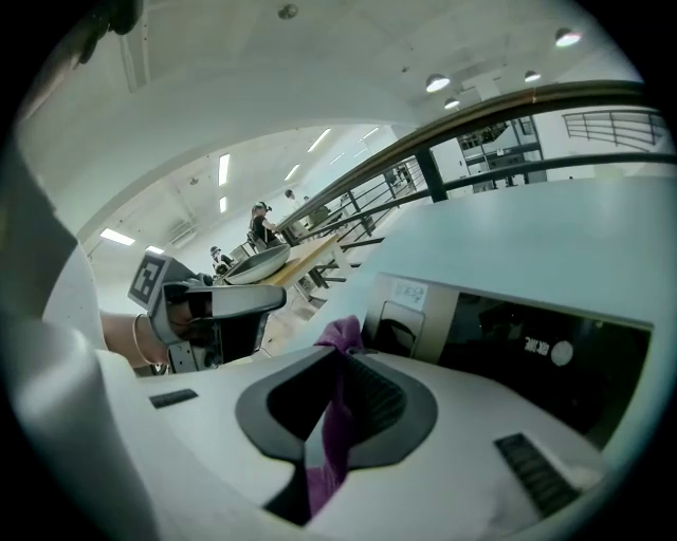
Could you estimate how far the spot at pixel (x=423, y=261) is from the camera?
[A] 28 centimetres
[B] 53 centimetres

[A] 28 centimetres

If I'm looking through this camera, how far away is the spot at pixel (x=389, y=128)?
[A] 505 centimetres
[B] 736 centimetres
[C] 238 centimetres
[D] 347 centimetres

[D] 347 centimetres

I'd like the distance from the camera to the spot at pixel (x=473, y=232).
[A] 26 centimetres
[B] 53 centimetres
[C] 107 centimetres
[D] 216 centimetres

[A] 26 centimetres

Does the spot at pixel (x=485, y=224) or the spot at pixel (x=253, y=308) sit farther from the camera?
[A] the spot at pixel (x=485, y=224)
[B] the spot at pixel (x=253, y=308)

[A] the spot at pixel (x=485, y=224)

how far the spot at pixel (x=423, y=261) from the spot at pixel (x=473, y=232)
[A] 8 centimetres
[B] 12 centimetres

[B] 12 centimetres

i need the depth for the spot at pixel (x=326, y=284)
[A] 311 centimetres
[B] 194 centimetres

[B] 194 centimetres

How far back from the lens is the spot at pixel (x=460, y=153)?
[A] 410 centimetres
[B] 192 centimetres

[A] 410 centimetres

